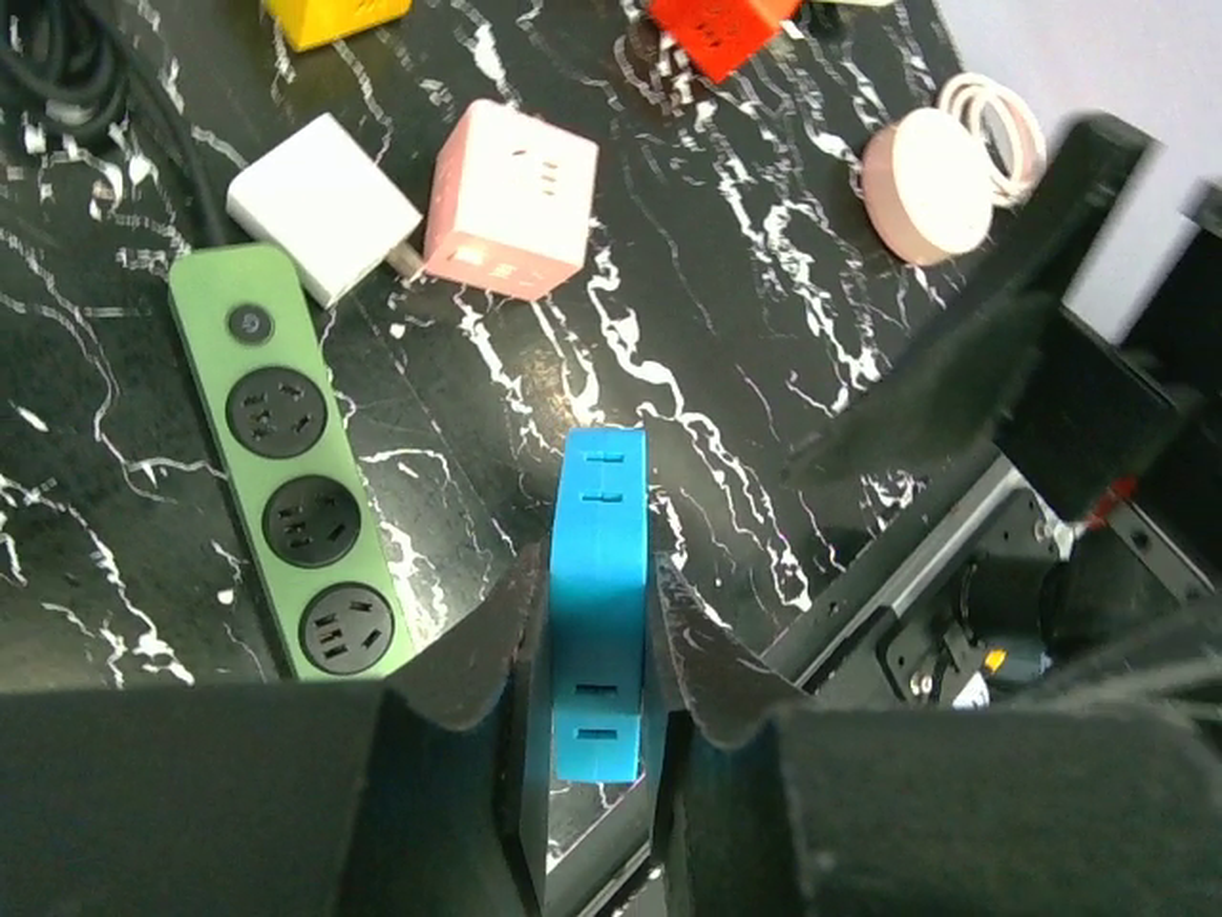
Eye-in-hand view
<question>After releasing the green power strip, which way in the camera image should the wrist move to get to the pink block near (510,201), left or right?
A) left
B) right</question>
<answer>B) right</answer>
<question>Which way, rightward or leftward in the camera's view, must the blue plug block near (600,535) be slid to knock into the green power strip?
A) rightward
B) leftward</question>
<answer>B) leftward</answer>
<question>Would it be incorrect to say the blue plug block near (600,535) sits farther from the lens than the green power strip?
A) yes
B) no</question>
<answer>A) yes</answer>
<question>Ranking the objects by how close they appear to the image's bottom edge, closest first, does the pink block near (510,201) rank above the blue plug block near (600,535)?
A) yes
B) no</question>
<answer>B) no</answer>
